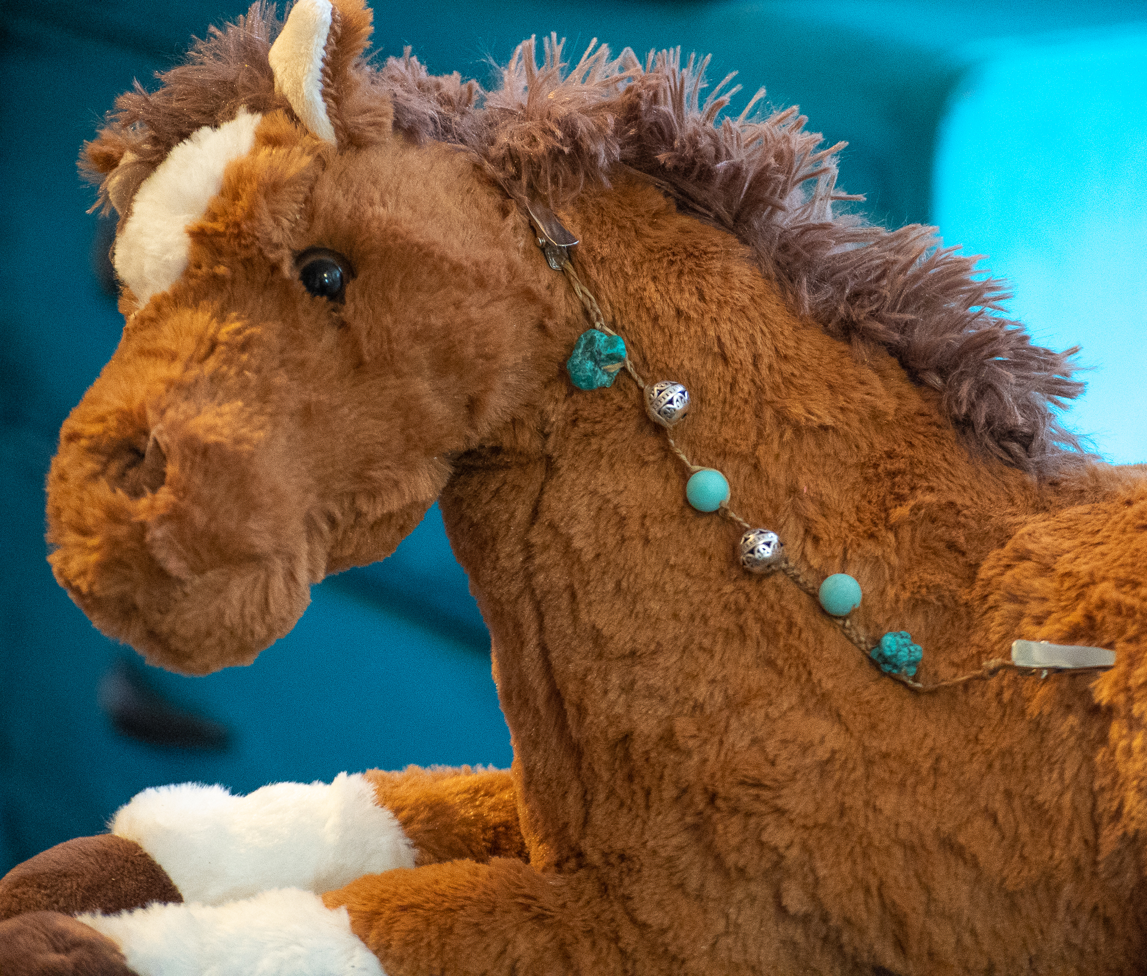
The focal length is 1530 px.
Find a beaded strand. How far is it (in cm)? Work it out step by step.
Location: (713, 494)
Edges: (539, 237), (929, 687)
Apparent size = sqrt((929 - 539)^2 + (687 - 237)^2) = 595 px
Physical size ≈ 18.0 cm
Depth = focal length * physical size / apparent size = 1530 * 18.0 / 595 = 46.3 cm
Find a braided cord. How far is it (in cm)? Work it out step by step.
Location: (782, 564)
Edges: (562, 270), (961, 683)
Apparent size = sqrt((961 - 562)^2 + (683 - 270)^2) = 574 px
Physical size ≈ 17.5 cm
Depth = focal length * physical size / apparent size = 1530 * 17.5 / 574 = 46.6 cm
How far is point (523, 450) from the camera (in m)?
0.479
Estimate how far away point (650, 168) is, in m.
0.488
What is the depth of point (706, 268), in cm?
47.8
